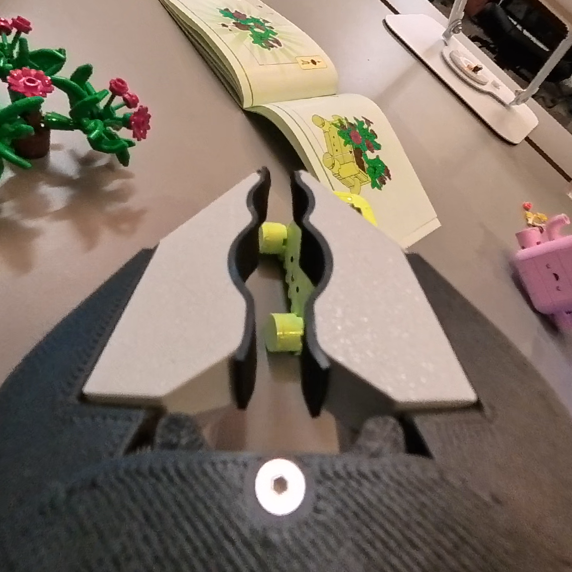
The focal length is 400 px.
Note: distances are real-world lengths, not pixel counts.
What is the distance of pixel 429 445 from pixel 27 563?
51 millimetres

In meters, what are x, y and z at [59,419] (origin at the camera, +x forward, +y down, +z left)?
(0.065, 0.019, 0.034)

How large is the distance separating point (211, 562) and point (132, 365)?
0.107 ft

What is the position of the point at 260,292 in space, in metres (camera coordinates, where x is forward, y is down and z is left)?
(0.196, 0.000, 0.013)

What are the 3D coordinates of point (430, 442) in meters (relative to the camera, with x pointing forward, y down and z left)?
(0.065, 0.021, -0.021)

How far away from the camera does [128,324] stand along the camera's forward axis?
78 millimetres

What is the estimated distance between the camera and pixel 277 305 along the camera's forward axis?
19.7 centimetres

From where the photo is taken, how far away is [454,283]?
0.889 feet

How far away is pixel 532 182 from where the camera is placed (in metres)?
0.42

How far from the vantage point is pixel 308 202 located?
114mm

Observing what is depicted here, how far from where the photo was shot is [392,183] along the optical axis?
27.2 cm

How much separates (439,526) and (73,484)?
4.4 centimetres

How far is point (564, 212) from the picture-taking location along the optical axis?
0.42 metres

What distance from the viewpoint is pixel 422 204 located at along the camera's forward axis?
0.941ft

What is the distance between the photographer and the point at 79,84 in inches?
6.02
